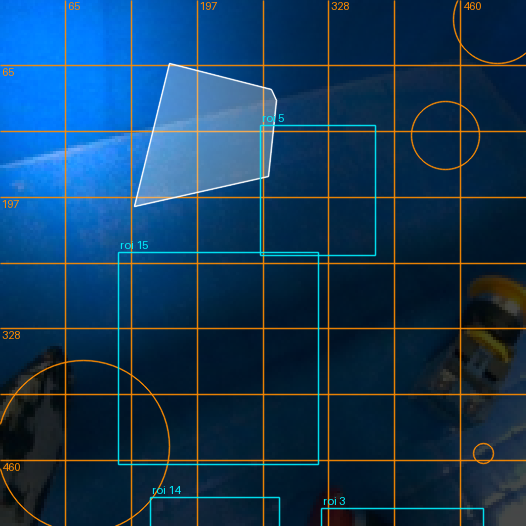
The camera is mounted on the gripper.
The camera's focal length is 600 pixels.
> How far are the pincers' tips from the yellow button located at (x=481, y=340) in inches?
8.4
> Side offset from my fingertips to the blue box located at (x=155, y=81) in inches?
left 2.7
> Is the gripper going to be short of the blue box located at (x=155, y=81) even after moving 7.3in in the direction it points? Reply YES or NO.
YES
